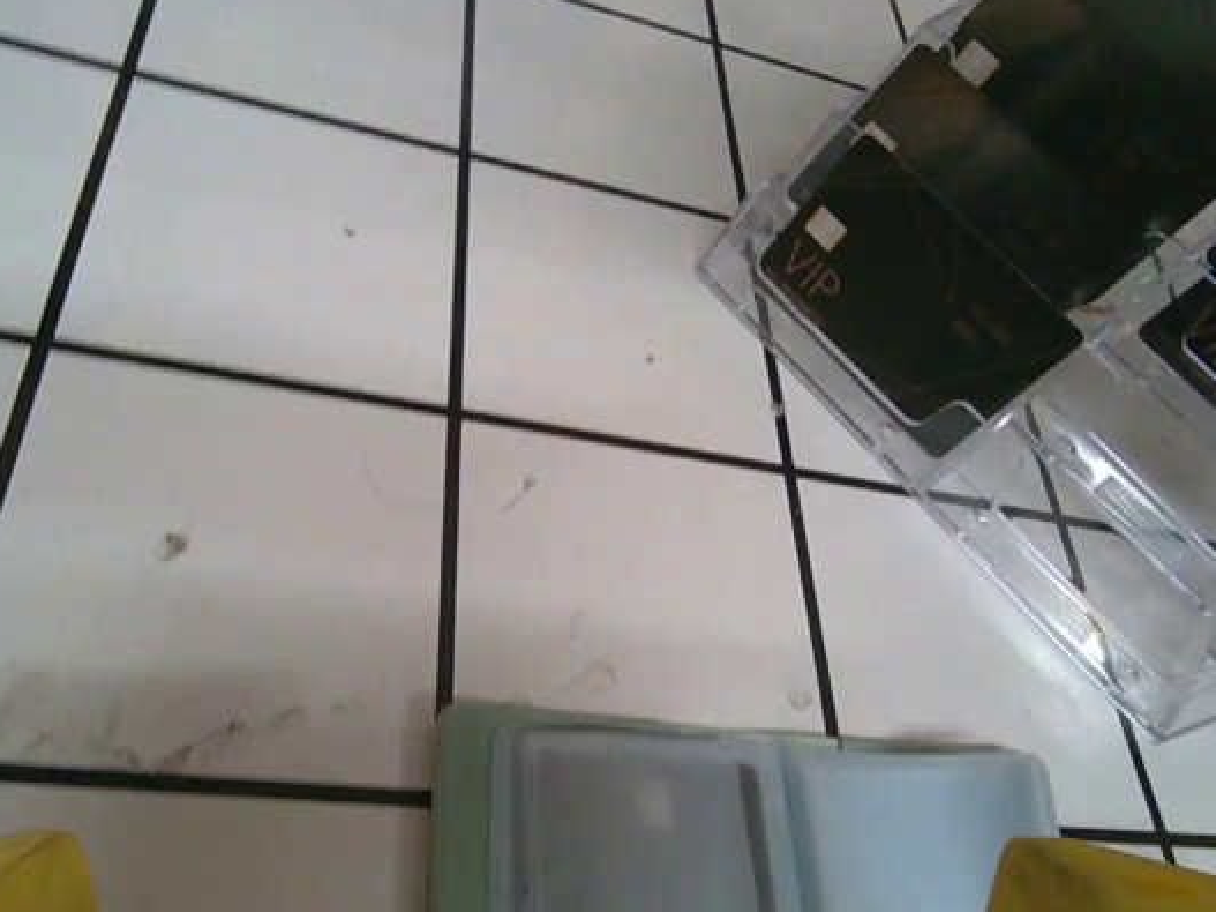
Q1. Which way should the credit cards at (926,266) be pushed to move it toward the middle of the photo, right or left?
A. left
B. right
A1. A. left

Q2. If we cropped this photo down to only its left half, would the credit cards at (926,266) still be in it?
A. no
B. yes
A2. A. no

